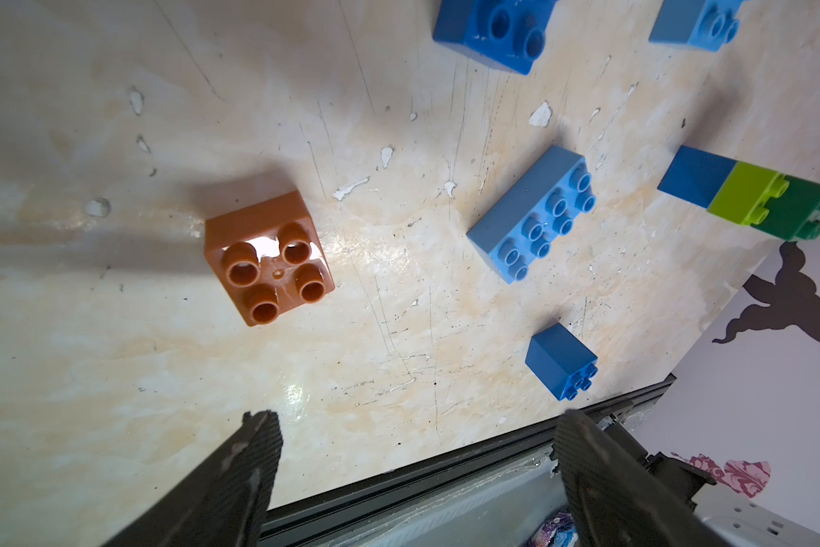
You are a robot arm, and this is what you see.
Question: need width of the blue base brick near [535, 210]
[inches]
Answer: 1.4 inches

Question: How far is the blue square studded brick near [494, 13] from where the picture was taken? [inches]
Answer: 3.6 inches

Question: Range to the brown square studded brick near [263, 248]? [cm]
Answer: 9.7 centimeters

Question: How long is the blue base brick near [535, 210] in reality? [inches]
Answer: 2.5 inches

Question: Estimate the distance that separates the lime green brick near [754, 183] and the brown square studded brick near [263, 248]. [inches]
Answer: 10.3 inches

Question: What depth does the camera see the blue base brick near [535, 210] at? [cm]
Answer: 15.2 centimeters

